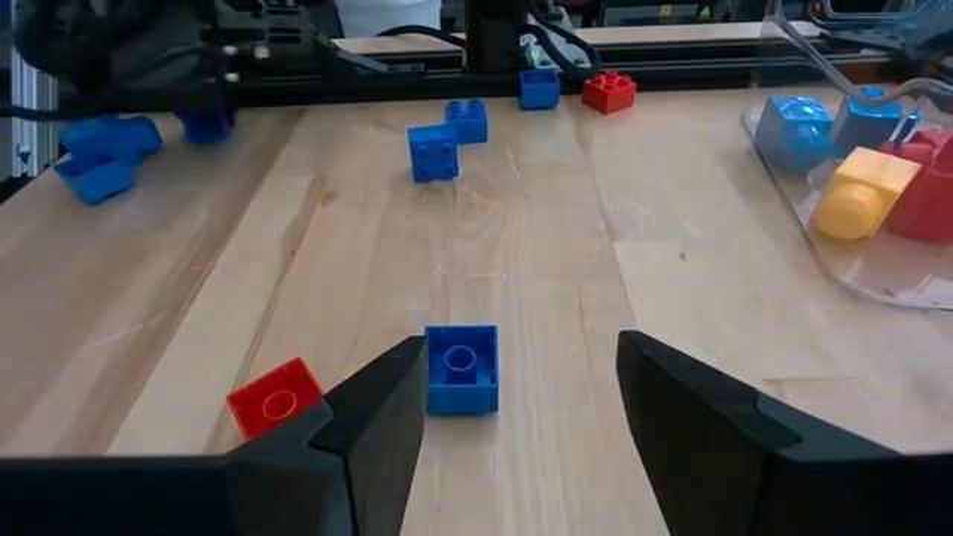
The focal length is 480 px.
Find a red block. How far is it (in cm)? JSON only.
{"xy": [279, 395], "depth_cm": 19.1}
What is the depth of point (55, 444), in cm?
20.2
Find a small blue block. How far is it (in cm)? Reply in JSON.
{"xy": [541, 79], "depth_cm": 41.9}
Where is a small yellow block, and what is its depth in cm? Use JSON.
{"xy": [871, 177], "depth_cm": 26.3}
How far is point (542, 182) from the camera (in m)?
0.336
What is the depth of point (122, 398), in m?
0.218
